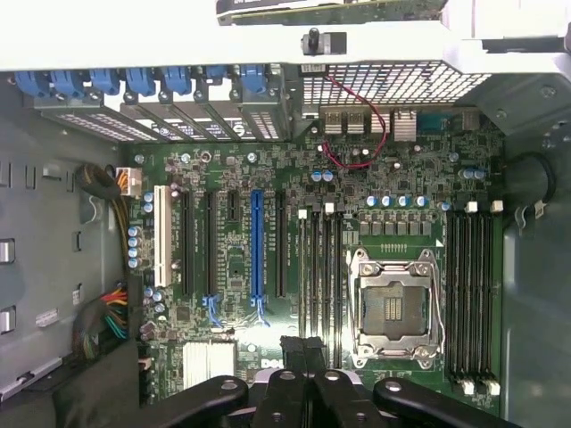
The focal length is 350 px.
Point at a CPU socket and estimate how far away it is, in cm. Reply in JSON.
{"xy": [395, 320], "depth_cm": 29.8}
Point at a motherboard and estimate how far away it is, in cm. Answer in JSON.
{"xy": [264, 242], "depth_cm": 30.6}
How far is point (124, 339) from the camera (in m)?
0.28
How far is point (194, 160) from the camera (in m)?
0.31
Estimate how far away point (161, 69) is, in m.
0.18
